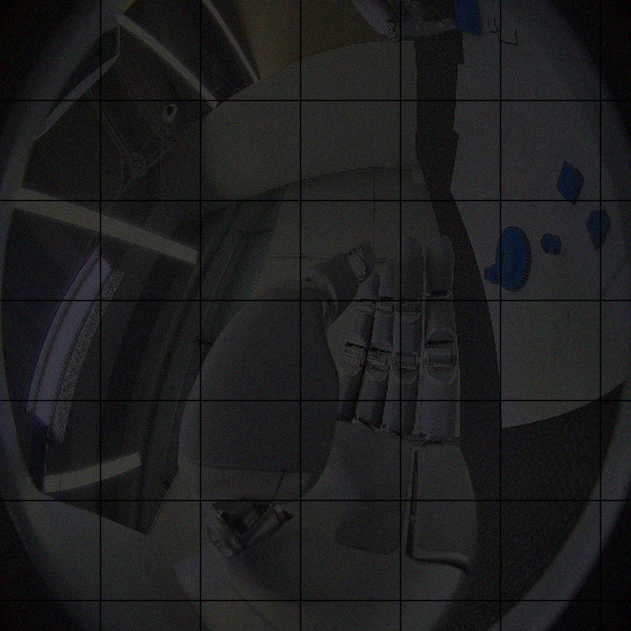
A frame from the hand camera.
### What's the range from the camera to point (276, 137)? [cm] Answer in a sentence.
In this image, the depth of point (276, 137) is roughly 93 cm.

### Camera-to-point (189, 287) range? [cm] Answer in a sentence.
Relative to the camera, point (189, 287) sits at a depth of 145 cm.

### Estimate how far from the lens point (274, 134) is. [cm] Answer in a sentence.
Point (274, 134) lies at roughly 91 cm from the camera.

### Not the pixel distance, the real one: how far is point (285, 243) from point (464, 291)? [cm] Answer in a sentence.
Measured in 3D, the distance from point (285, 243) to point (464, 291) is 127 cm.

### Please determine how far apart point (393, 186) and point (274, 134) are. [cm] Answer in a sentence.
Measured in 3D, the distance from point (393, 186) to point (274, 134) is 95 cm.

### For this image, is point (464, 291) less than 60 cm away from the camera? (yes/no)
yes

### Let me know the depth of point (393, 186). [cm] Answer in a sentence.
In camera coordinates, point (393, 186) has a depth of 121 cm.

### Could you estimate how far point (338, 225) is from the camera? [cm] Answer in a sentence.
The picture puts point (338, 225) at a depth of 128 cm.

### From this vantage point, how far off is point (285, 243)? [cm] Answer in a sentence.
In this image, the depth of point (285, 243) is roughly 135 cm.

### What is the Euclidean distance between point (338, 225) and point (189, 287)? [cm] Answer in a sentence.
A string stretched from point (338, 225) to point (189, 287) would measure 145 cm.

